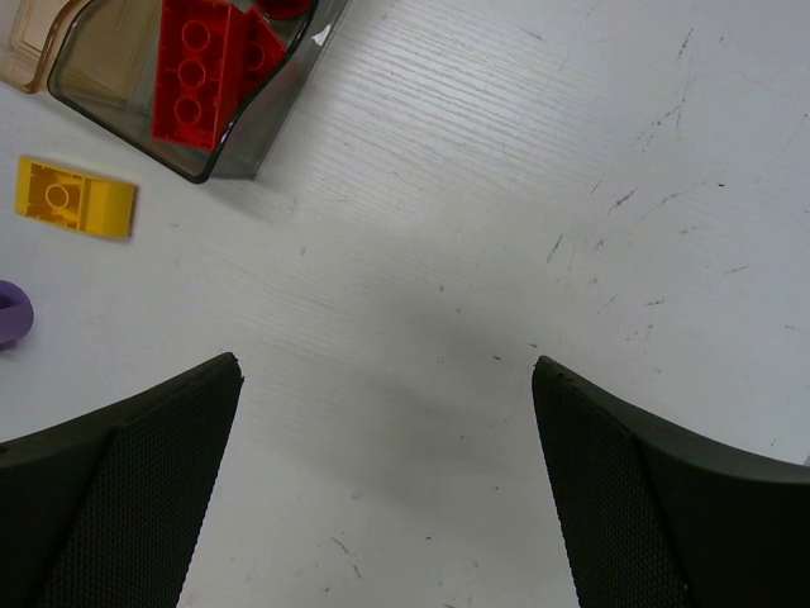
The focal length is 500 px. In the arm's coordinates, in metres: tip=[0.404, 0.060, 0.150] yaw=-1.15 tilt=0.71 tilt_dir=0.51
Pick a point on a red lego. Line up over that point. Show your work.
Red lego: pixel (204, 32)
Going straight down, the gripper lands at: (412, 298)
Error right in the image ≈ -0.091 m
Error up in the image ≈ 0.125 m
Image right, in the arm's axes = (cos(yaw), sin(yaw)) = (cos(-1.15), sin(-1.15)) = (0.408, -0.913)
Image up, in the arm's axes = (-sin(yaw), cos(yaw)) = (0.913, 0.408)
Move = error right * image right + error up * image up = -0.091 * (0.408, -0.913) + 0.125 * (0.913, 0.408) = (0.077, 0.134) m
Target = tip + move = (0.404, 0.060) + (0.077, 0.134) = (0.481, 0.194) m
Length of the move = sqrt(0.077^2 + 0.134^2) = 0.155 m
Already lined up (within 0.02 m)? 0.155 >= 0.02, so no
